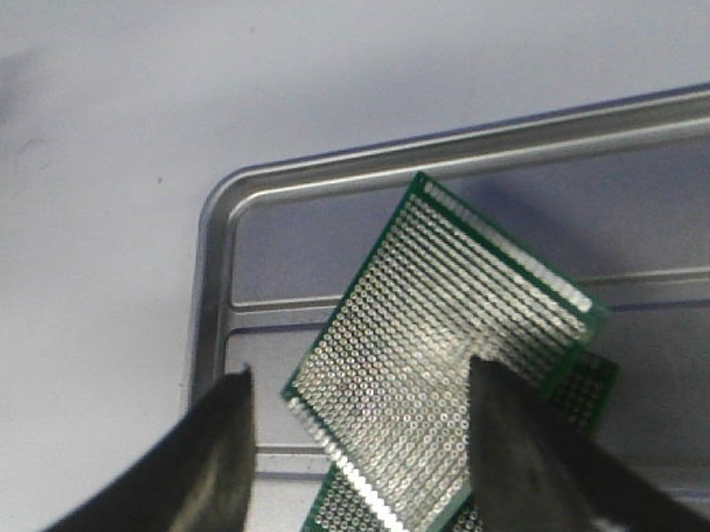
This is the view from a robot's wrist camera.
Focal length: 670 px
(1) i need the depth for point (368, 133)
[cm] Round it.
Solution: about 23 cm
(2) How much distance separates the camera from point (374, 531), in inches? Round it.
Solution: about 7 in
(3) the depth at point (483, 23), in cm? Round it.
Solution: about 22 cm
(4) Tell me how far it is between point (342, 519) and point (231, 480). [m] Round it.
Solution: about 0.10 m
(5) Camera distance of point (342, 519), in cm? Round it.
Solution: about 19 cm
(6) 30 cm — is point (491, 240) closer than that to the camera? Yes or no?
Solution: yes
